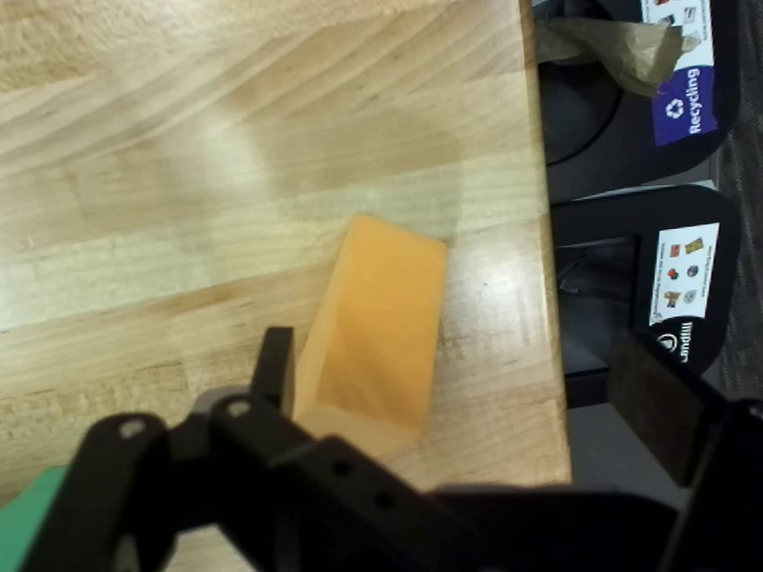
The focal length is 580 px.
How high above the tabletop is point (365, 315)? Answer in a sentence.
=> Relative to the tabletop, the height of point (365, 315) is 0.033 m.
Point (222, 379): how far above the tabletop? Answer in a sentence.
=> Relative to the tabletop, the height of point (222, 379) is 0.000 m.
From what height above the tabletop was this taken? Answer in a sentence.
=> The lens's height over the tabletop is 0.216 m.
